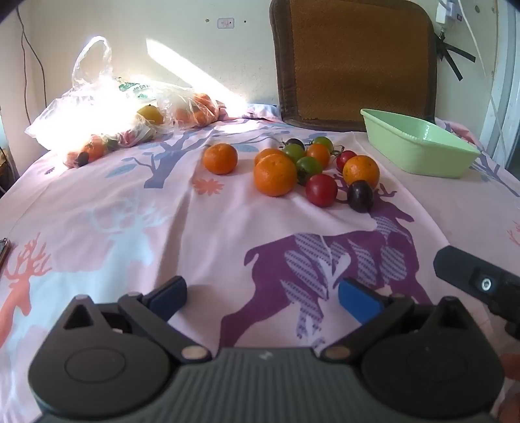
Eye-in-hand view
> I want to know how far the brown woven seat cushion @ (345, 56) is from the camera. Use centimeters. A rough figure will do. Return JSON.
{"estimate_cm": 40}
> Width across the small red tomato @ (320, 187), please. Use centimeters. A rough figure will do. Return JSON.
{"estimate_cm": 3}
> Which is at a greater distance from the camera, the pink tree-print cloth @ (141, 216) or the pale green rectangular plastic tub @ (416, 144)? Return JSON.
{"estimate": "pale green rectangular plastic tub"}
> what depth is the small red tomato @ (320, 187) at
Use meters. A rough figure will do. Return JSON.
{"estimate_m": 0.21}
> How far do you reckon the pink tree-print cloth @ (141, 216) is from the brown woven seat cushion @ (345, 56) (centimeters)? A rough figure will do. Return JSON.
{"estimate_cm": 48}
